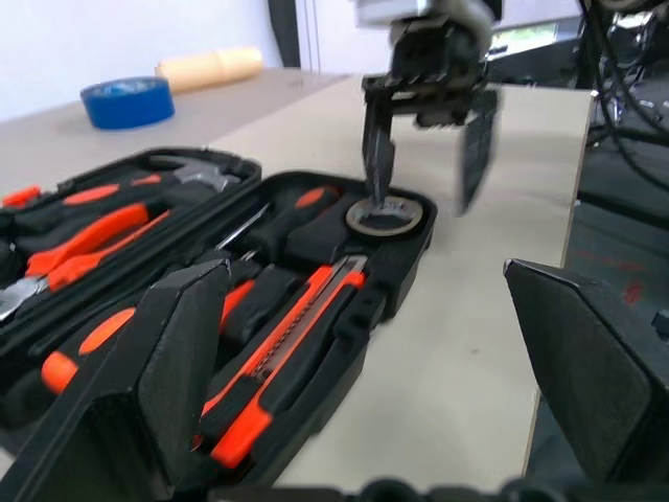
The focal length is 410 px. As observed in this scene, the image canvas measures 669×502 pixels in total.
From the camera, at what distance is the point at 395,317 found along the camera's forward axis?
22.7 cm

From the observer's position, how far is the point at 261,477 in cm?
13.9

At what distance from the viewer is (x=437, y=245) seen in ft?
0.928

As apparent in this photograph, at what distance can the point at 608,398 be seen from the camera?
6.6 centimetres

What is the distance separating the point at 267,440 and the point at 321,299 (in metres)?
0.079

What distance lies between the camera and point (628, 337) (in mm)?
64

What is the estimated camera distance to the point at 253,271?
23.2 cm

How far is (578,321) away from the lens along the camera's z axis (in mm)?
74

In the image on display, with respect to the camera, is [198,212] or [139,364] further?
[198,212]

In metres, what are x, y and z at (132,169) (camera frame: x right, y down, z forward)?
(-0.178, -0.073, 0.364)

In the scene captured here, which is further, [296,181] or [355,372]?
[296,181]

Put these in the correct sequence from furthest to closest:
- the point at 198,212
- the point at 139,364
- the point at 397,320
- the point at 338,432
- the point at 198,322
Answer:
the point at 198,212 → the point at 397,320 → the point at 338,432 → the point at 198,322 → the point at 139,364

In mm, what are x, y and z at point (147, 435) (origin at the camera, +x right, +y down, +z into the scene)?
(-28, 27, 61)

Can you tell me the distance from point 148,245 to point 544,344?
21.8 cm

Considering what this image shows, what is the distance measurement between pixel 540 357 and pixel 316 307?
0.426 feet

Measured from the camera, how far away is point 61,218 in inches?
10.91

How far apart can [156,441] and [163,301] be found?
0.076 ft

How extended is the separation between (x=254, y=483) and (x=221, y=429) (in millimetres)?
26

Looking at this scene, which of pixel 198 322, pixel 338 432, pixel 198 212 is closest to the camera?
pixel 198 322

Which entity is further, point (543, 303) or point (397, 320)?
point (397, 320)

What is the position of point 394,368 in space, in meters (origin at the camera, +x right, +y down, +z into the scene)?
(0.029, 0.056, 0.197)

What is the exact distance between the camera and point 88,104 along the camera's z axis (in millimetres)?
551

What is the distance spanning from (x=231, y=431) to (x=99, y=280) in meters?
0.119
